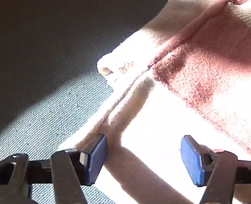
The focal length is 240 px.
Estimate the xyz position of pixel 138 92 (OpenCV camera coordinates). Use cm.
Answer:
(1.0, -0.7, 18.2)

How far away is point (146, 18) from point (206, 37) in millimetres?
65

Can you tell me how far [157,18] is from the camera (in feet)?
0.735

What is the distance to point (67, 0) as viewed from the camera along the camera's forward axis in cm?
24.5

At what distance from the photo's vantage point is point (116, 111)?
0.579ft

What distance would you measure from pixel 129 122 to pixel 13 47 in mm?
139

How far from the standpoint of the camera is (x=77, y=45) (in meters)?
0.214

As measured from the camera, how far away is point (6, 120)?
0.581 feet

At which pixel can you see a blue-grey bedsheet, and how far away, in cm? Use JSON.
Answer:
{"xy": [25, 35], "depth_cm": 22.0}

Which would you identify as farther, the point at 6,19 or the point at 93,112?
the point at 6,19

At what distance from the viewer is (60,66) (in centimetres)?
20.2

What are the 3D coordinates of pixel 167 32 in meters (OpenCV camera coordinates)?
(0.038, -0.064, 0.210)

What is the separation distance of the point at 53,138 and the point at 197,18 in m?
0.170

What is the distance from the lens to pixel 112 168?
0.161 m

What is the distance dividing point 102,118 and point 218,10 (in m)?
0.160

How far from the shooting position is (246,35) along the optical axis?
0.681ft

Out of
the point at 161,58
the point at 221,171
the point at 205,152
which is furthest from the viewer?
the point at 161,58

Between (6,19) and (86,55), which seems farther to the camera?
(6,19)
